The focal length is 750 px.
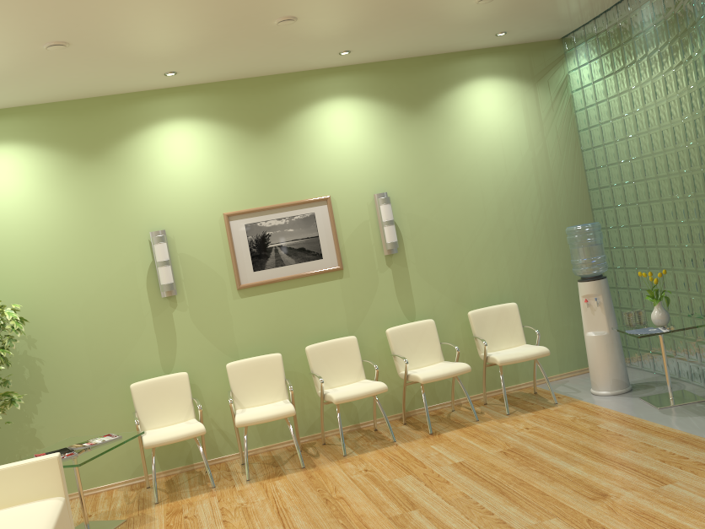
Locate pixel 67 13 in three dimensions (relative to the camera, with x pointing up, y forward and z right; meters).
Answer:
(1.47, 4.33, -1.67)

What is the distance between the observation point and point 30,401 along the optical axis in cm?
625

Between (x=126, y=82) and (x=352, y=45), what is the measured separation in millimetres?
1906

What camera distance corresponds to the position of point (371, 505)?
4961mm

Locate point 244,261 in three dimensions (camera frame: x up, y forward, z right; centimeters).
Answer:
(3, 671, -97)

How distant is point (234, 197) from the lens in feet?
22.0

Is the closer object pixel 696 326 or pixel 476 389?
pixel 696 326

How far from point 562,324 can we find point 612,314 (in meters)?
0.94

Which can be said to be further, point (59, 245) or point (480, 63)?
point (480, 63)

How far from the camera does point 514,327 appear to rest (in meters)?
7.08

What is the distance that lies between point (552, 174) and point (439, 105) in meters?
1.35

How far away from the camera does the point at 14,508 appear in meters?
4.51

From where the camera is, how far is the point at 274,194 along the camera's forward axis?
267 inches

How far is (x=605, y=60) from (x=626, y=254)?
1.82 m

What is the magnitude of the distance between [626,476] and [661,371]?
100 inches

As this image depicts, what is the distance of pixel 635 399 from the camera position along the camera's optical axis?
6340 mm

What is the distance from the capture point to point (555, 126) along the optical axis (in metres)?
7.52

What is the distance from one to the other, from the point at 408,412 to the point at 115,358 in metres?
2.73

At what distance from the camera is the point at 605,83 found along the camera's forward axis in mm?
6956

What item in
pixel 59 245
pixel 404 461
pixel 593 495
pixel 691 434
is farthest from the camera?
pixel 59 245

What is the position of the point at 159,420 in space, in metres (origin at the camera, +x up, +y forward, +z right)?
(-1.31, 6.28, -1.62)

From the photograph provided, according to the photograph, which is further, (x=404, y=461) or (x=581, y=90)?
(x=581, y=90)

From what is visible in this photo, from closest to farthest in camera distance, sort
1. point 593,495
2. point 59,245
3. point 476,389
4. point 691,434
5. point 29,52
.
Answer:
point 593,495, point 29,52, point 691,434, point 59,245, point 476,389
